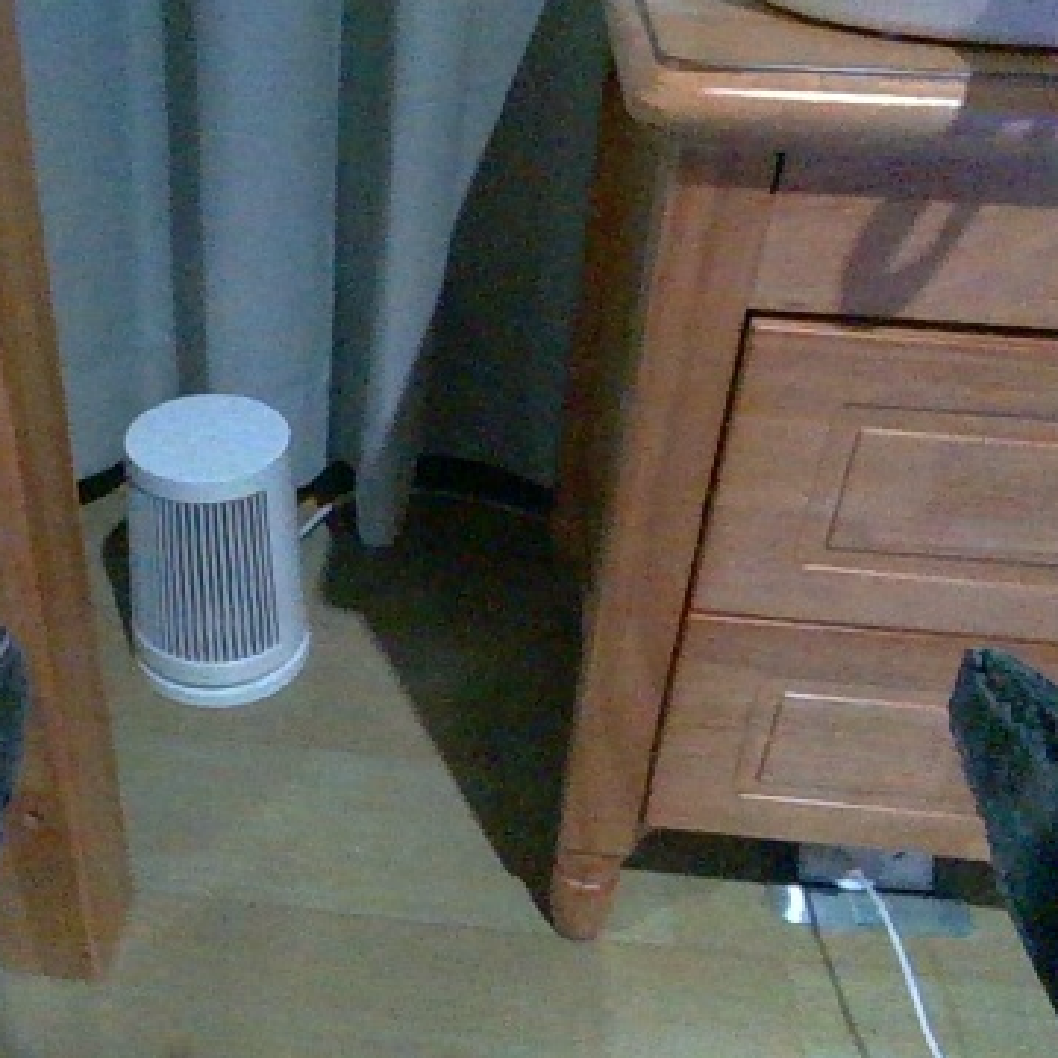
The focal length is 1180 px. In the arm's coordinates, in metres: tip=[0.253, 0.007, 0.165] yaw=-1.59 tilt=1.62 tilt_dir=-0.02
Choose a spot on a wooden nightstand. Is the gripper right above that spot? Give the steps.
Wooden nightstand: pixel (950, 345)
Spot straight below the gripper: below the image
Gap right in the image ≈ 0.207 m
Gap up in the image ≈ 0.319 m
Image right, in the arm's axes = (cos(yaw), sin(yaw)) = (cos(-1.59), sin(-1.59)) = (-0.019, -1.000)
Image up, in the arm's axes = (-sin(yaw), cos(yaw)) = (1.000, -0.019)
Move = gap right · image right + gap up · image up = 0.207 · (-0.019, -1.000) + 0.319 · (1.000, -0.019) = (0.315, -0.213) m
New position = tip + move = (0.253, 0.007) + (0.315, -0.213) = (0.568, -0.206) m
Distance to move = √(0.315² + (-0.213)²) = 0.380 m
Lined up (within 0.02 m)? 0.380 ≥ 0.02, so no
